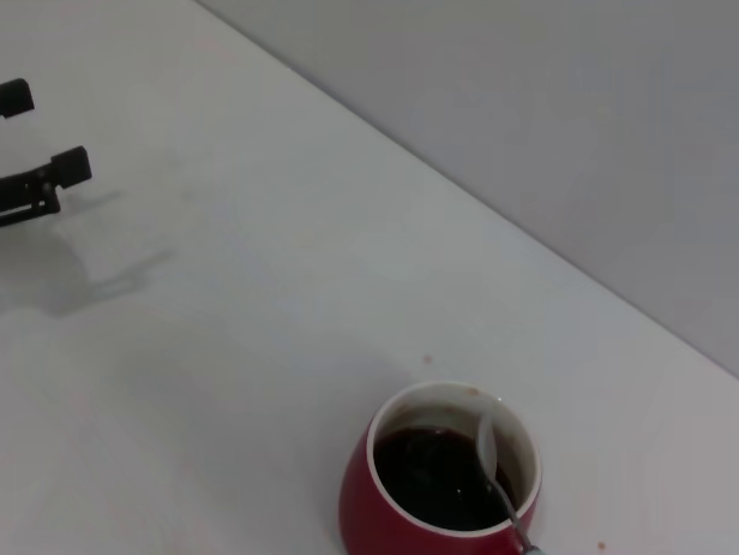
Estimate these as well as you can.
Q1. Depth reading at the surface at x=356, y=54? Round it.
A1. Its depth is about 0.57 m.

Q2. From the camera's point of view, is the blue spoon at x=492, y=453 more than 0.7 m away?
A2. No.

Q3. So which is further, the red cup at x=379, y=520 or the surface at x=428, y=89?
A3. The surface at x=428, y=89 is further.

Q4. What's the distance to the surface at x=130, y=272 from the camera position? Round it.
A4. Depth: 0.47 m.

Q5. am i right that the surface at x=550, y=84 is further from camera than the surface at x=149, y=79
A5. No.

